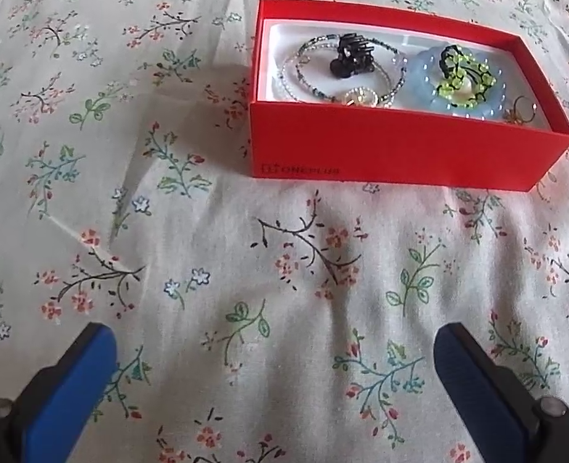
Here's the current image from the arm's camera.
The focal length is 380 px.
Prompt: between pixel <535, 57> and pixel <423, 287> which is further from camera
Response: Pixel <535, 57>

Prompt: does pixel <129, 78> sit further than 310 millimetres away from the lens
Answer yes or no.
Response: No

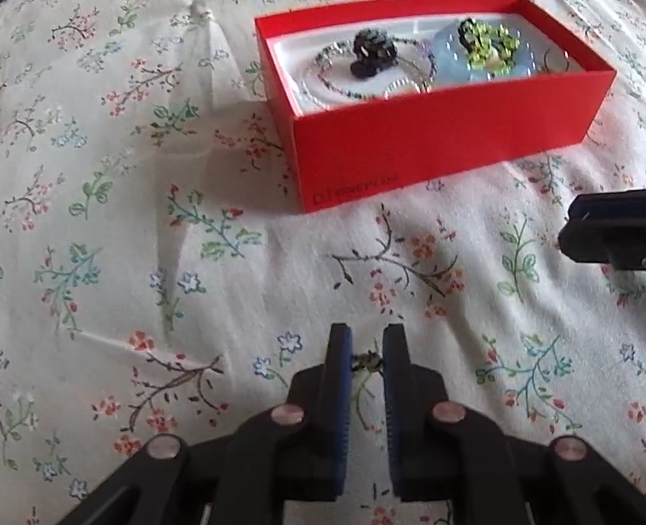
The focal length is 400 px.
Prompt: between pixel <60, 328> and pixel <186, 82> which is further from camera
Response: Pixel <186, 82>

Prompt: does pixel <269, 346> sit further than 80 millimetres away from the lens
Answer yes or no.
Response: Yes

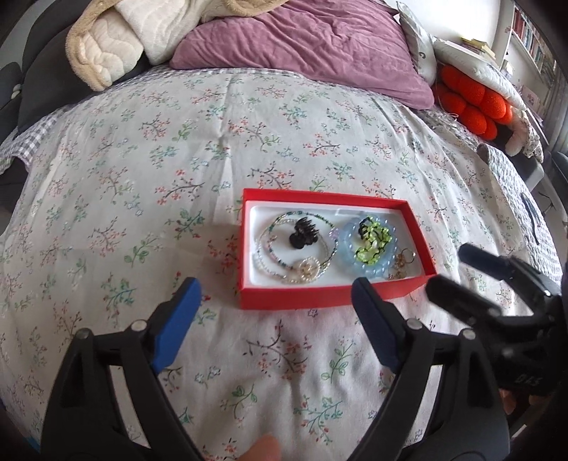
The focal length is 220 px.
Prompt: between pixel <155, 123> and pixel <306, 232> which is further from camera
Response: Pixel <155, 123>

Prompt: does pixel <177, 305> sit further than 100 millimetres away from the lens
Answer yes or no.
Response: No

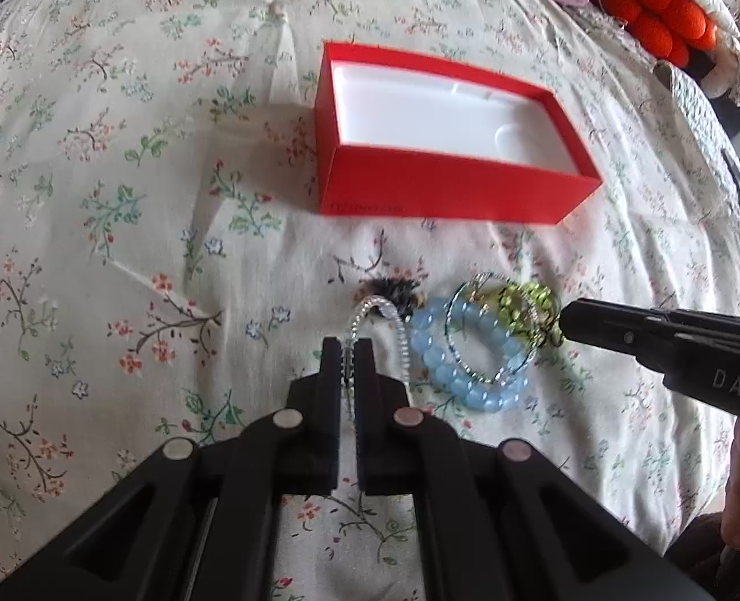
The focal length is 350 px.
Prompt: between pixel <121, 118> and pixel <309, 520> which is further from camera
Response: Pixel <121, 118>

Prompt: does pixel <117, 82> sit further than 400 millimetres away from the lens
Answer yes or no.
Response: No

